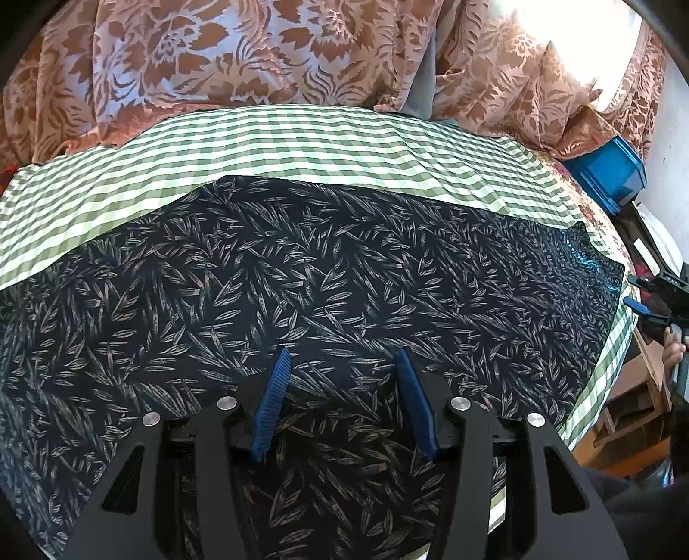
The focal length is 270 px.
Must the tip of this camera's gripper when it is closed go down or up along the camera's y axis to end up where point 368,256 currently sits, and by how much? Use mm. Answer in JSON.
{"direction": "up", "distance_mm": 55}

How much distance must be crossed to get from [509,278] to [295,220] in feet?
0.576

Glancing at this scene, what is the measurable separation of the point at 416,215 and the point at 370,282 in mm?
80

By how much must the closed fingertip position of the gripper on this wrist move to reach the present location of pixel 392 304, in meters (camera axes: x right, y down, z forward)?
(0.028, -0.025, 0.023)

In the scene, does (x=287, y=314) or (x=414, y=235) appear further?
(x=414, y=235)

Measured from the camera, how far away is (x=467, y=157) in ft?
1.332

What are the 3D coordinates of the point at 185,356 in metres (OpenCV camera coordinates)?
(-0.077, 0.032, 0.108)

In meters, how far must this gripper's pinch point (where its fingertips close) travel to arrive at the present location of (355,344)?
0.009

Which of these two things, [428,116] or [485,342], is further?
[428,116]

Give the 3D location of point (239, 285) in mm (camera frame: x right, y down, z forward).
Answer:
(-61, -2, 144)

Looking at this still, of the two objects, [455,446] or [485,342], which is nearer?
[455,446]

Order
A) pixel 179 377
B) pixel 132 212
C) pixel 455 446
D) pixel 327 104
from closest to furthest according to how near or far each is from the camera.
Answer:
pixel 455 446, pixel 179 377, pixel 132 212, pixel 327 104

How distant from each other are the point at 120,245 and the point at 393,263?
187mm

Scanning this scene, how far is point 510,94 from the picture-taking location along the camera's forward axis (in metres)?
0.395

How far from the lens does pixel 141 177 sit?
0.196 m

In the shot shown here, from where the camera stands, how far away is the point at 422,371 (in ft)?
0.318

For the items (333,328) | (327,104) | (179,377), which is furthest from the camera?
(327,104)

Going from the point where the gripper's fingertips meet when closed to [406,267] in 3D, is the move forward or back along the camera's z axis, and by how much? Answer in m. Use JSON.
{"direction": "forward", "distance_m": 0.043}

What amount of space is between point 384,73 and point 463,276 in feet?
1.298

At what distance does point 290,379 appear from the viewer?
11.7 centimetres

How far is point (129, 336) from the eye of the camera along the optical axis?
103 mm

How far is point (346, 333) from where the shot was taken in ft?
0.452

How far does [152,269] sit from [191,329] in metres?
0.048

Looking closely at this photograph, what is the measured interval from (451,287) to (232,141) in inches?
11.19

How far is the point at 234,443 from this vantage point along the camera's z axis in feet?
0.198

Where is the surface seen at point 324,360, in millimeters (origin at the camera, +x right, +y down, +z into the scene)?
(-10, 35, 126)

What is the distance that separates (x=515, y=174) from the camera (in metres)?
0.432
